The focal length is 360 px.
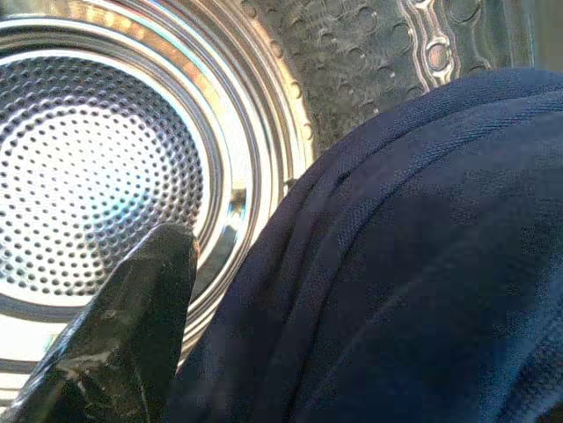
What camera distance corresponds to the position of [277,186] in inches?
21.07

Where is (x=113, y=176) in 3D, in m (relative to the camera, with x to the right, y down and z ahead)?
(-0.220, -0.044, 0.461)

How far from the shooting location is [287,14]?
0.424m

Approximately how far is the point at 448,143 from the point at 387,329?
0.041 meters

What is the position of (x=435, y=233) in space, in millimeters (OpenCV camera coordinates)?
(28, 4, 66)

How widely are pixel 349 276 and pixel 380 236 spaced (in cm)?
1.1

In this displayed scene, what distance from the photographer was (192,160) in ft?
1.643

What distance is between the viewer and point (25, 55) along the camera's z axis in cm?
40.3

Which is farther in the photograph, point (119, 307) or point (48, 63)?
point (48, 63)

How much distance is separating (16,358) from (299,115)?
1.514ft

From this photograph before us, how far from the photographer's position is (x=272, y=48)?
465mm

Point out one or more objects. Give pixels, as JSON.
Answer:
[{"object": "navy garment", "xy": [423, 265]}]

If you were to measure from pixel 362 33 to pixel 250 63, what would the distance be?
0.183 meters

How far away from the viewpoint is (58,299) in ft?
1.452

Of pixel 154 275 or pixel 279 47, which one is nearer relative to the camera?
pixel 154 275

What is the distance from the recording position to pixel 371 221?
0.078m

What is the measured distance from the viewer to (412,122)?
0.092 meters
